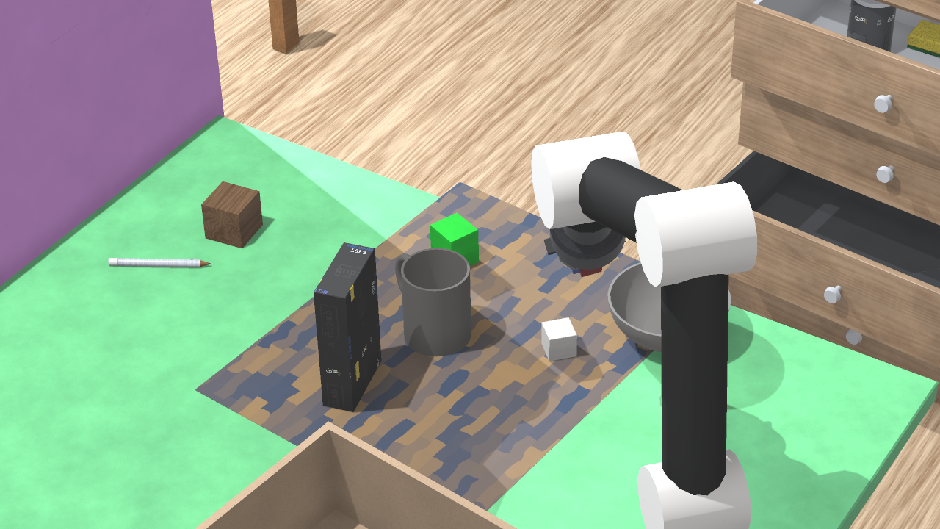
Question: What is the depth value of the pen at column 156, row 262 in feet?
Answer: 8.2 ft

Question: Please tell me the depth of the box at column 348, row 326 as seen from the camera. (in feet)
Answer: 7.2 ft

Question: How far from the point at column 453, row 501 is the block at column 456, row 236 in feet?
Answer: 1.7 ft

